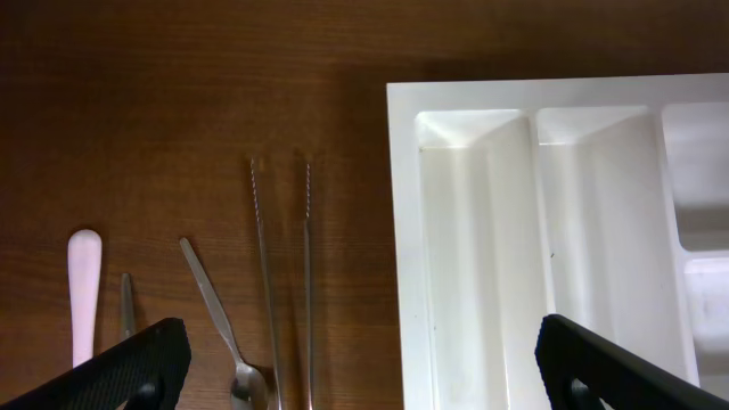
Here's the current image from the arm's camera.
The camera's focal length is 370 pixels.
pixel x=37, y=253 camera distance	27 cm
spatial distance pixel x=499, y=104 to pixel x=96, y=204	29 cm
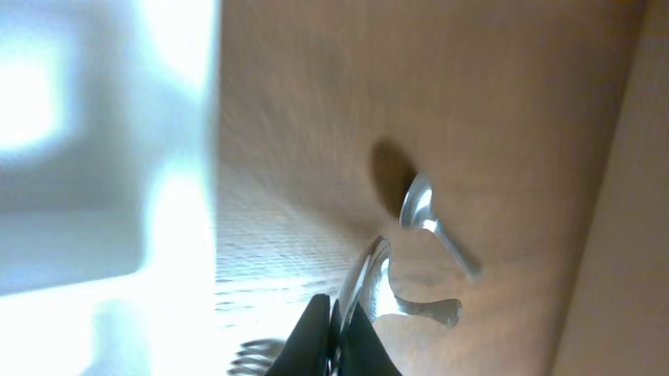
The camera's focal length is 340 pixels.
pixel x=205, y=158 camera distance	17 cm
spatial distance pixel x=513, y=289 to pixel x=122, y=357	42 cm
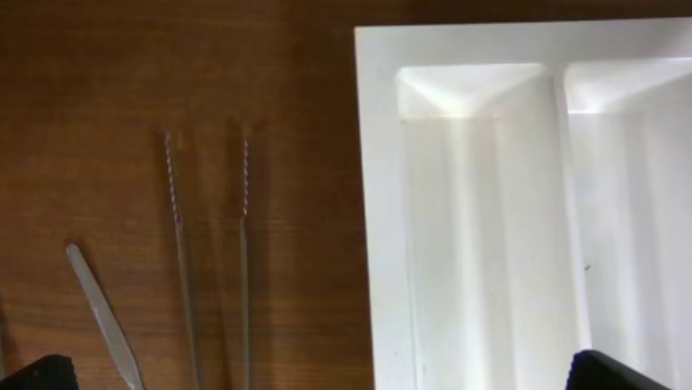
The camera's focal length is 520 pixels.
pixel x=58, y=349 camera distance	26 cm
spatial distance pixel x=622, y=354 to pixel x=632, y=37	16 cm
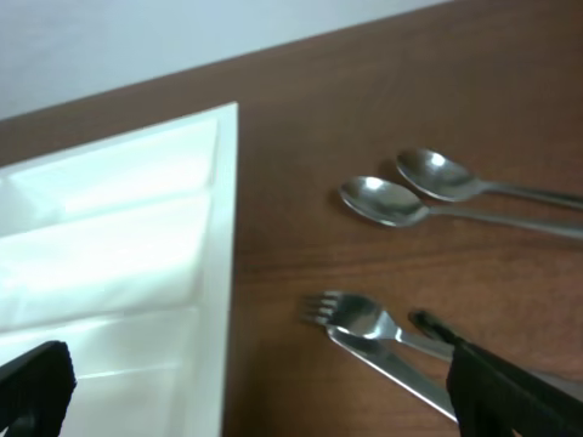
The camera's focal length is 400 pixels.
pixel x=448, y=60 camera distance	44 cm
spatial distance pixel x=374, y=398 to pixel x=369, y=177	16 cm
